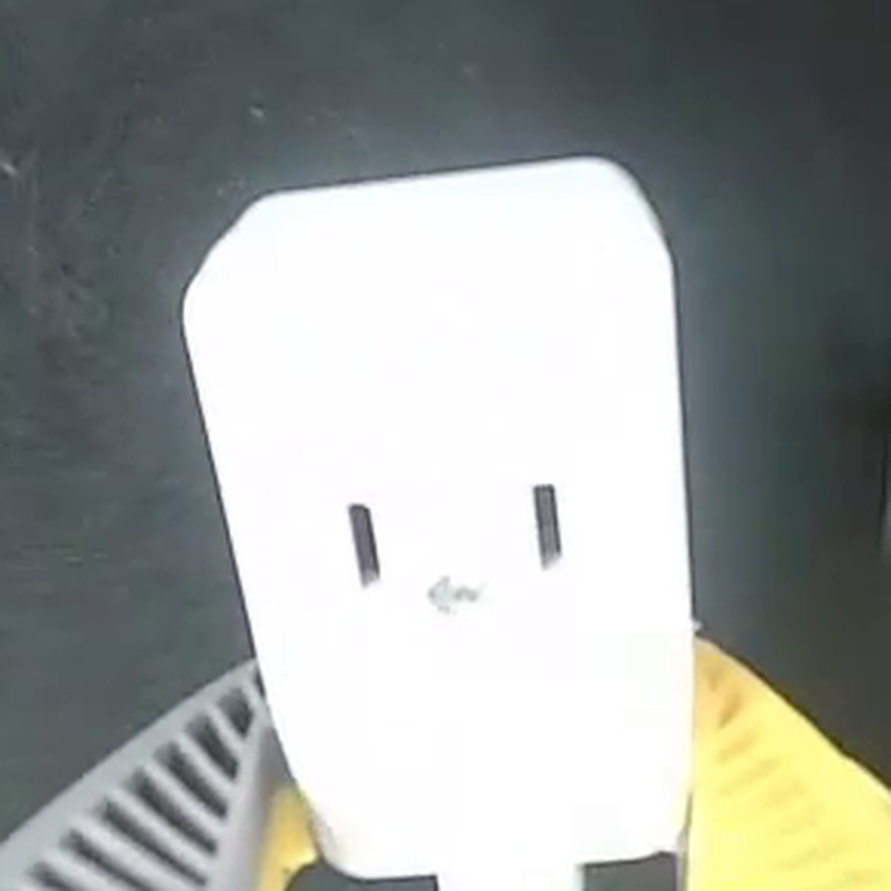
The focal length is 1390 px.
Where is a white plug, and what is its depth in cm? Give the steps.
Position in the image: (436, 359)
Edge pixels: (244, 581), (684, 528)
Apparent size = sqrt((684 - 244)**2 + (581 - 528)**2) = 443 px
Real size ~ 3.4 cm
Depth = focal length * real size / apparent size = 1390 * 3.4 / 443 = 10.7 cm
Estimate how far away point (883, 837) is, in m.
0.101
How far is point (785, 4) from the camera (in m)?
0.174
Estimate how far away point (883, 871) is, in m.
0.097
